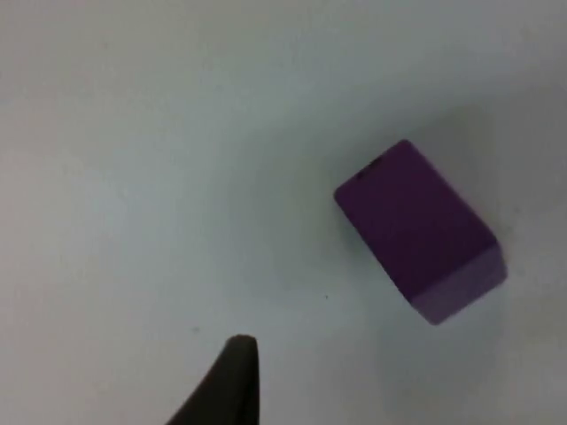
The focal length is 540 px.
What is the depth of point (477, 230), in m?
0.15
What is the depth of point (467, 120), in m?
0.17
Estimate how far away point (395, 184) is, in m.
0.16
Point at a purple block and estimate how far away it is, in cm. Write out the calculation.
Location: (438, 251)
Edge pixels: (381, 262), (464, 202)
Apparent span = √((464 - 381)² + (262 - 202)²) = 102 px
Actual span ≈ 2.9 cm
Distance from the camera = focal length × actual span / apparent span = 540 × 2.9 / 102 = 15.4 cm
